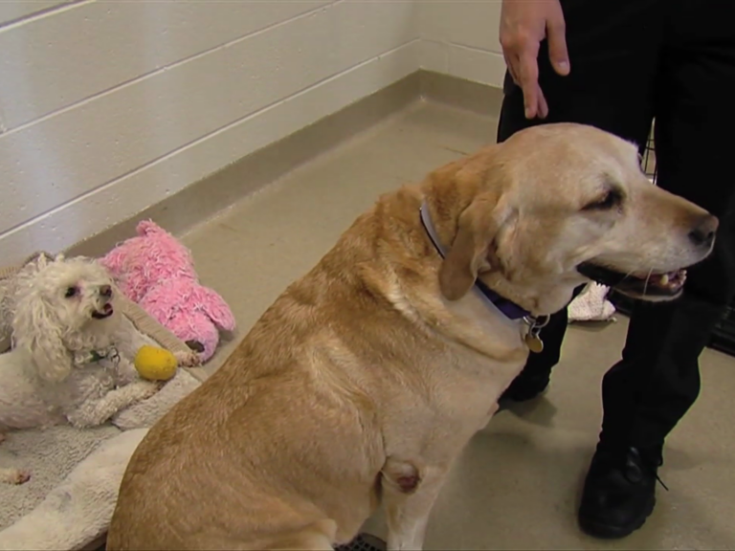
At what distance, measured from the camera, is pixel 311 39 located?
314 cm

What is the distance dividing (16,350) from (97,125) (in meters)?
0.82

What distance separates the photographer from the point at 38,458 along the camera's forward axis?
2.01m

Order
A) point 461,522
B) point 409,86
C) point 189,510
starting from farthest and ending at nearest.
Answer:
point 409,86, point 461,522, point 189,510

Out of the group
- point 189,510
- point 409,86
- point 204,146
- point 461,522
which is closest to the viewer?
point 189,510

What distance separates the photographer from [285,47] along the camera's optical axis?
10.0ft

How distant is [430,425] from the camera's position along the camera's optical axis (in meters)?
1.43

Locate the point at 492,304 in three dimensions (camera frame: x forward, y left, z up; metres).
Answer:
(1.42, -0.21, -0.05)

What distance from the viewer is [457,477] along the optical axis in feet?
6.60

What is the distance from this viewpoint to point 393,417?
55.4 inches

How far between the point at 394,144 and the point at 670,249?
2.24m

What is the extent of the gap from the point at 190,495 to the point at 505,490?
94 cm

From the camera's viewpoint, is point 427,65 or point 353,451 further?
point 427,65

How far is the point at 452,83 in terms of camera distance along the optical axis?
371cm

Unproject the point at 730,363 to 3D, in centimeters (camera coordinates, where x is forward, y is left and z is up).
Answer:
(235, -101, -25)

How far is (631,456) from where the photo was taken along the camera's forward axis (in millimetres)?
1917

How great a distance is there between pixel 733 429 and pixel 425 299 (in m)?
1.19

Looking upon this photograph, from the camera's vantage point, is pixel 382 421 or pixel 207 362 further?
pixel 207 362

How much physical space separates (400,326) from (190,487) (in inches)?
16.7

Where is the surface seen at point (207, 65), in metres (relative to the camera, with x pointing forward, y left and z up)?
(2.78, 0.54, 0.70)

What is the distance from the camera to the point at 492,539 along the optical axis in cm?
187

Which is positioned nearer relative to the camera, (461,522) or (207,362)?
(461,522)

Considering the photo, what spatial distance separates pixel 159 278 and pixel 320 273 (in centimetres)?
117
